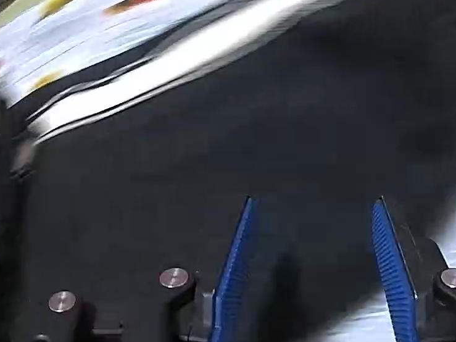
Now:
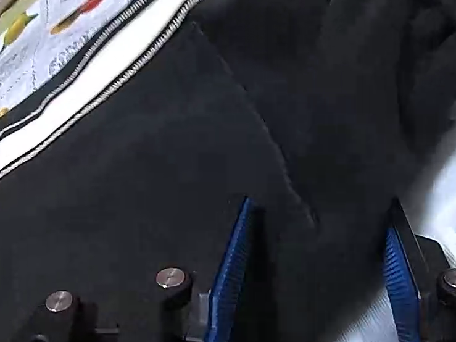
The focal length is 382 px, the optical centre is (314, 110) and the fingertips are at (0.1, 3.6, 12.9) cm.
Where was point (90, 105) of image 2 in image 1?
[172, 83]
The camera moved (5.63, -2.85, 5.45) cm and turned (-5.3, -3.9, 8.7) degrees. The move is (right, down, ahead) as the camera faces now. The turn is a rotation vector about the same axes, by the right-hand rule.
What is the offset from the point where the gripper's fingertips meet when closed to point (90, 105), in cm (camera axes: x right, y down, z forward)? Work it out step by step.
Match in image 1: (172, 83)
Lens distortion: too large to triangulate
Estimated depth ≈ 20.7 cm
Right of the camera ≈ -13.9 cm
Down from the camera ≈ -0.3 cm
Offset = (right, down, depth) - fingertips = (-13.9, -0.3, 20.7) - (0.1, 3.6, 12.9) = (-14.0, -3.9, 7.8) cm
If I closed now, would that point be between the fingertips? no
